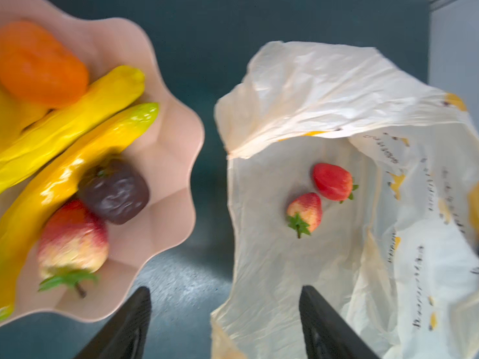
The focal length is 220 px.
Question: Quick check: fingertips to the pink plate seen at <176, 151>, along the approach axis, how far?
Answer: The pink plate seen at <176, 151> lies ahead of the gripper tips, along the gripper axis, by 156 millimeters.

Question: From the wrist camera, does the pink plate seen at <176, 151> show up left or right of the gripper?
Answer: To line up with the pink plate seen at <176, 151>, the gripper must shift left.

